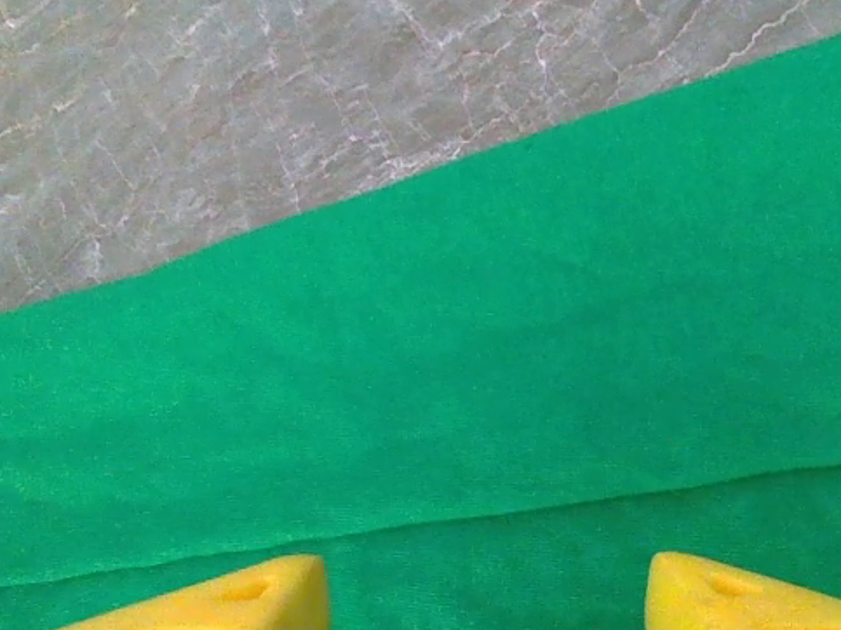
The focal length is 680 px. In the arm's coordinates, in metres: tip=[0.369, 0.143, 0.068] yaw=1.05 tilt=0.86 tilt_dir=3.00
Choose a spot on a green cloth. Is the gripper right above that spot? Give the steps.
Green cloth: at (518, 371)
Going straight down, the gripper lands at: (583, 577)
Error right in the picture ≈ -0.013 m
Error up in the picture ≈ 0.043 m
Picture right, in the arm's axes = (cos(yaw), sin(yaw)) = (cos(1.05), sin(1.05)) = (0.498, 0.867)
Picture up, in the arm's axes = (-sin(yaw), cos(yaw)) = (-0.867, 0.498)
Move = error right × picture right + error up × picture up = -0.013 × (0.498, 0.867) + 0.043 × (-0.867, 0.498) = (-0.044, 0.010) m
Target = tip + move = (0.369, 0.143) + (-0.044, 0.010) = (0.325, 0.153) m
Length of the move = √((-0.044)² + 0.010²) = 0.045 m
Lined up (within 0.02 m)? 0.045 ≥ 0.02, so no
